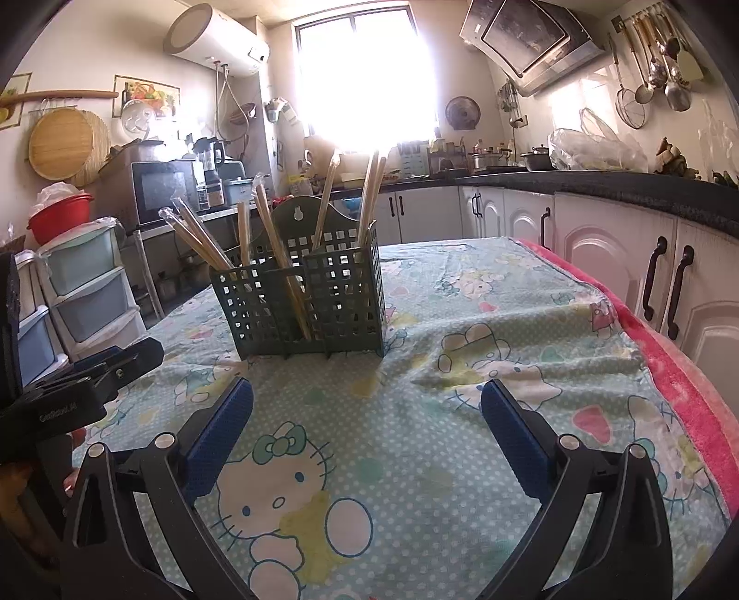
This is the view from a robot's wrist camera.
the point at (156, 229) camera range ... 84 cm
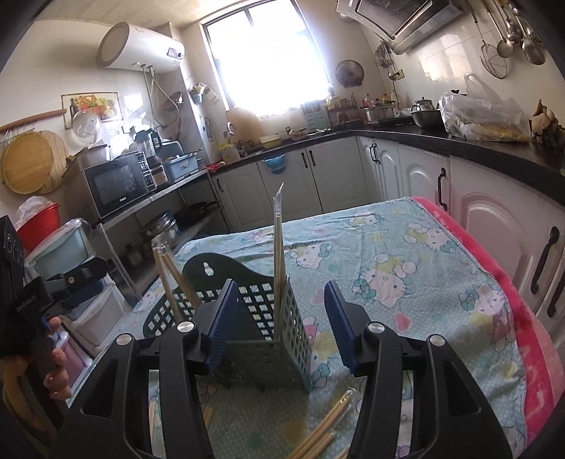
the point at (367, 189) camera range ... 166 cm
